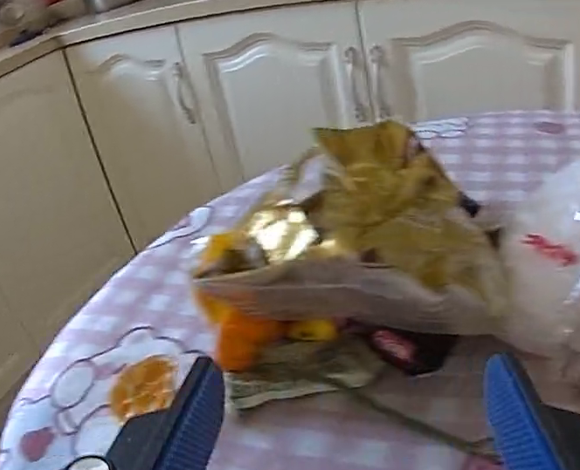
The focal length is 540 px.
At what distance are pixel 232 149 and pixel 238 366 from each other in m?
0.97

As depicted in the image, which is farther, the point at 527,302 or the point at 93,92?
the point at 93,92

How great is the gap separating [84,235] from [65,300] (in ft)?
0.61

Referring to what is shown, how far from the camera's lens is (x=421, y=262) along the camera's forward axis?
7.67 inches

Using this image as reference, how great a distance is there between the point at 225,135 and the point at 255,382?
38.43 inches

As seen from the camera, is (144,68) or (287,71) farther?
(144,68)

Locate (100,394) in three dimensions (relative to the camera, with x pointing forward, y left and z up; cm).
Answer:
(25.1, 9.6, -7.9)

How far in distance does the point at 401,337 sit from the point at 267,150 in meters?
0.93

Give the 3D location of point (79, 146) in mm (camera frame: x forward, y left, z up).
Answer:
(1349, 563, 233)

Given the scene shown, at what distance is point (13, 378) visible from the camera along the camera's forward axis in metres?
1.22

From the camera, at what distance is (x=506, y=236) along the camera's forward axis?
0.24 m

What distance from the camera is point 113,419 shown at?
236 mm

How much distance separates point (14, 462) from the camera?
22.0 centimetres

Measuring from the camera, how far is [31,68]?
117.5 centimetres

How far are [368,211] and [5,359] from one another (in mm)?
1285

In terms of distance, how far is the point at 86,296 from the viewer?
1.43 m

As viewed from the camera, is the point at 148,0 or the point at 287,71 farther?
the point at 148,0

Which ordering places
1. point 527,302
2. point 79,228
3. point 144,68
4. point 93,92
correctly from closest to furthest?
point 527,302 < point 144,68 < point 93,92 < point 79,228

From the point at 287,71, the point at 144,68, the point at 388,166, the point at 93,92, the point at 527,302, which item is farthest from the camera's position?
the point at 93,92

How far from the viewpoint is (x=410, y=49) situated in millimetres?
844

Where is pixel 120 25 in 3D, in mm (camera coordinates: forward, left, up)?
(1109, 389, 465)

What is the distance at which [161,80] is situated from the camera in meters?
1.15

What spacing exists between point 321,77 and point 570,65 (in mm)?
441
